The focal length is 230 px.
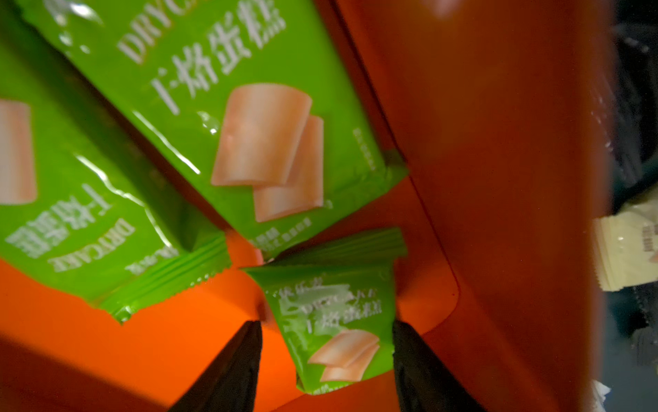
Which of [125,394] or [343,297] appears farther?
[125,394]

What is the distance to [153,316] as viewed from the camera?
0.306ft

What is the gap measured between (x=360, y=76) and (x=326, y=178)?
1.15 inches

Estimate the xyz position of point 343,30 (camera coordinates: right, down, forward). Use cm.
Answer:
(0.4, -4.3, 6.1)

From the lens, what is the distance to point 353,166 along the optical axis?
6.4 cm

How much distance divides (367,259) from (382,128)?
0.140 feet

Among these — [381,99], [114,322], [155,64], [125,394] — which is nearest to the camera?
[155,64]

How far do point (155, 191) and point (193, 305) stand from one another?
5.1 centimetres

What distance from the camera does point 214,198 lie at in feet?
0.20

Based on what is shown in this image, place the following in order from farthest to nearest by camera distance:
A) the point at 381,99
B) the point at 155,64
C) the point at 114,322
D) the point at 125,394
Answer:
the point at 125,394 > the point at 114,322 > the point at 381,99 > the point at 155,64

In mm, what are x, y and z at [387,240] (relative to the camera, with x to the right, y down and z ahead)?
(21, 12, 85)

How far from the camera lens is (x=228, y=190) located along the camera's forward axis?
6.0cm

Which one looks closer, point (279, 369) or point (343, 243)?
point (343, 243)

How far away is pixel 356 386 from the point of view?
0.373 feet

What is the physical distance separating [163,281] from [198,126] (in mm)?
45

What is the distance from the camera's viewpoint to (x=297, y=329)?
3.31 inches

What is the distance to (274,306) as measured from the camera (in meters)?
0.08

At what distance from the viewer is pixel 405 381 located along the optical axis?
0.280 feet

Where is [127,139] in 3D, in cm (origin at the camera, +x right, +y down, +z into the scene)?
(-5.2, -1.6, 5.9)

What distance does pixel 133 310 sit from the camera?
0.07m

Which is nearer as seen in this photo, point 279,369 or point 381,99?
point 381,99

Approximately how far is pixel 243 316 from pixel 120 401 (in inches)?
3.30

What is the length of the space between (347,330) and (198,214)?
6.4 cm
